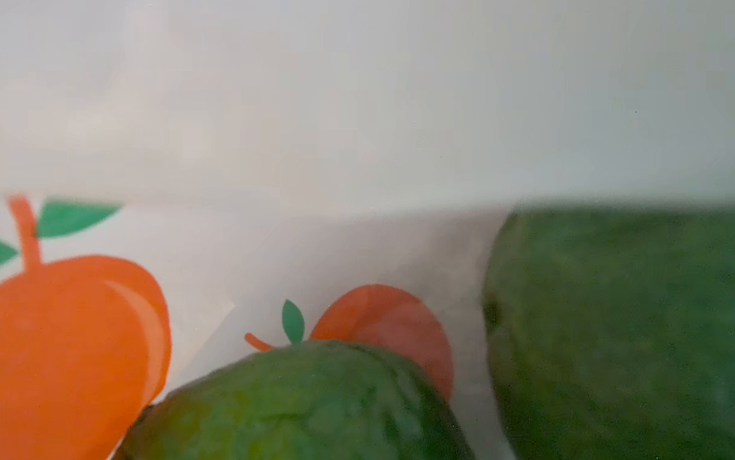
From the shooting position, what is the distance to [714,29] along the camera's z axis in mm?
108

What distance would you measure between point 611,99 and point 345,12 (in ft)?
0.26

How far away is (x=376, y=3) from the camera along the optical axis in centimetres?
13.5

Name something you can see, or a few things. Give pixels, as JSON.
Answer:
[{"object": "dark avocado", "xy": [693, 407]}]

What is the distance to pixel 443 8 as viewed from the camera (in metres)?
0.13

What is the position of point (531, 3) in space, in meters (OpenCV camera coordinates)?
(0.040, -0.054, 0.121)

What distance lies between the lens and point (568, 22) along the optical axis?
11.7 centimetres

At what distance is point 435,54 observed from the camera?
0.414 feet

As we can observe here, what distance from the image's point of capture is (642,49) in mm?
111

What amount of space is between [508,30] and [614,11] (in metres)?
0.02

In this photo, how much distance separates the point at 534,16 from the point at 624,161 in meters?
0.04

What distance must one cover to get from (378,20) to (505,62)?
4.0cm

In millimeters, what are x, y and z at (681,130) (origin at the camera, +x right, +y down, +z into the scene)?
(66, -19, 105)

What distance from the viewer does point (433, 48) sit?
0.416 feet

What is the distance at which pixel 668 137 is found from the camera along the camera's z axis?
106 mm
